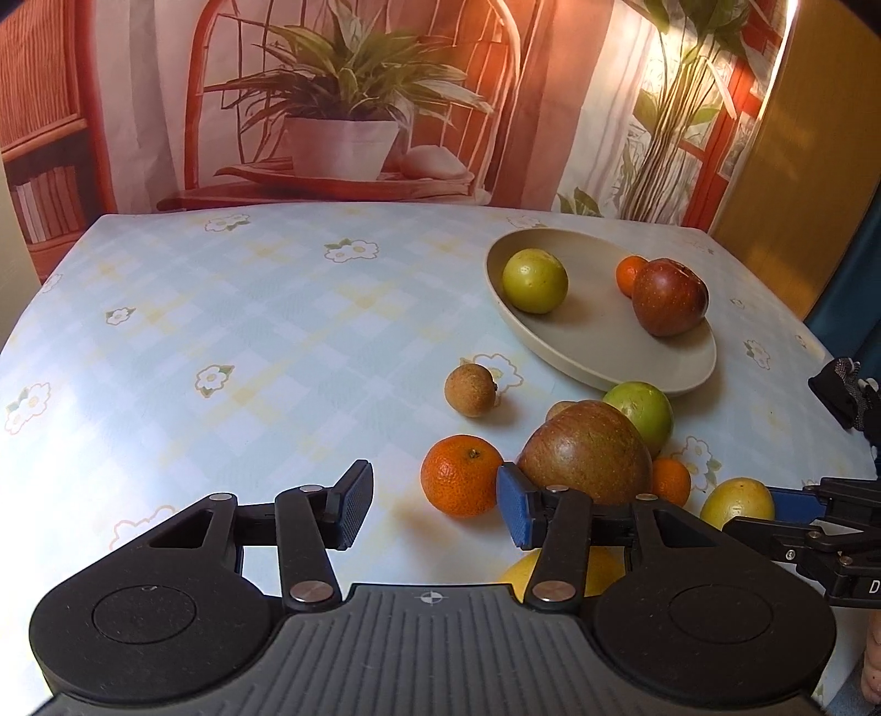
Operator: If the camera were focused on the brown longan-like fruit at (469, 390), would switching to the big brownish fruit at (587, 455) mean focusing nearer?
Robot: yes
Operator: To drag the big brownish fruit at (587, 455) toward the centre of the photo, which way should it be pulled, left or right?
Robot: left
